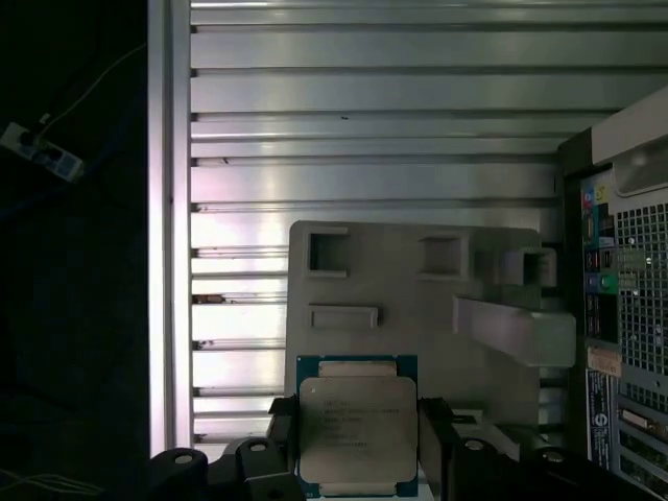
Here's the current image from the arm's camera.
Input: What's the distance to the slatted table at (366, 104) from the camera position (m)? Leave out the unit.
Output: 0.363
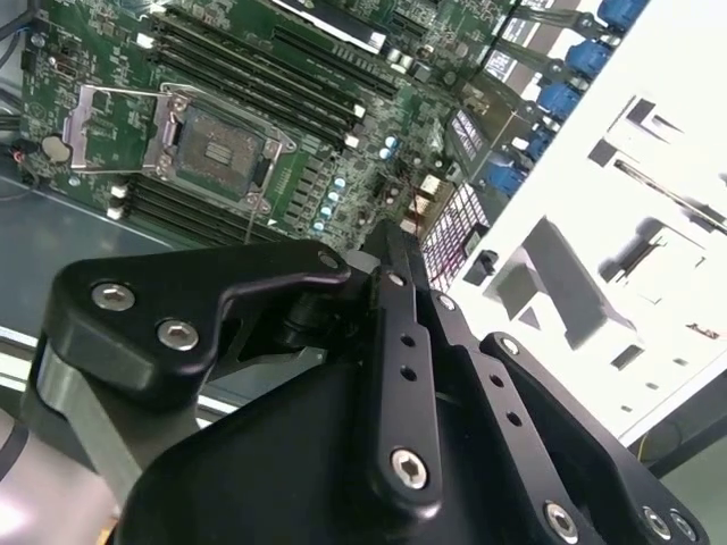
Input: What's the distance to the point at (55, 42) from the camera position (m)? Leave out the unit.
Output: 0.303
